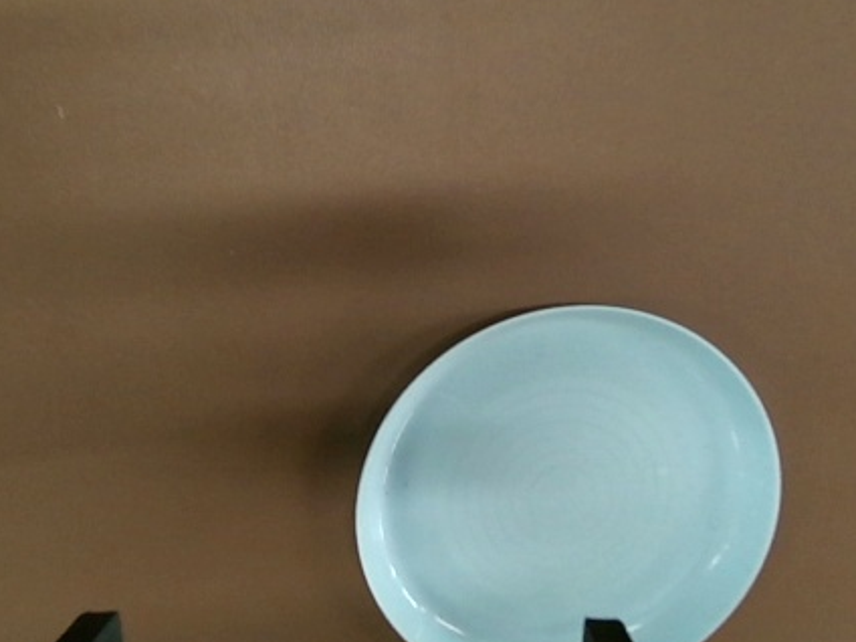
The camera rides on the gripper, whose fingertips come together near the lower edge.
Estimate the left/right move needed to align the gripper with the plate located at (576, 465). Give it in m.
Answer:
Right by 0.085 m.
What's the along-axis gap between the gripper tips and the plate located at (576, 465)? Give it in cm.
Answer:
18.0 cm.
